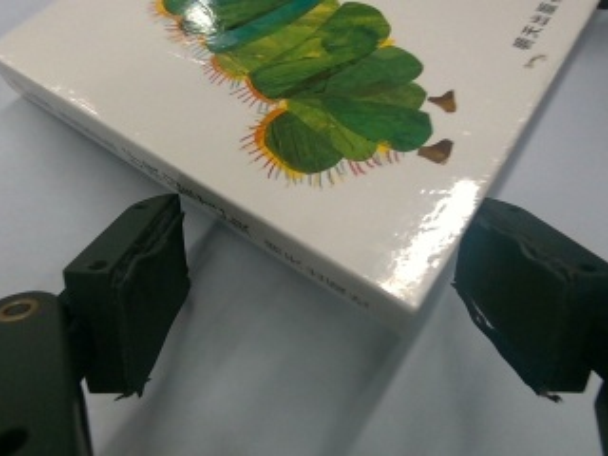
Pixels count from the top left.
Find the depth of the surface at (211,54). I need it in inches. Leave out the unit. 4.5
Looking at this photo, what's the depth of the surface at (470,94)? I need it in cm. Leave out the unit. 10.6
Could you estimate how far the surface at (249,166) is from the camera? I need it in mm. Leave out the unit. 95
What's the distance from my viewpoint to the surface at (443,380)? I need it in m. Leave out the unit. 0.111
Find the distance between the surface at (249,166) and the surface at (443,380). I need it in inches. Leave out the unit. 3.0
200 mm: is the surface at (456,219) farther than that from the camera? no
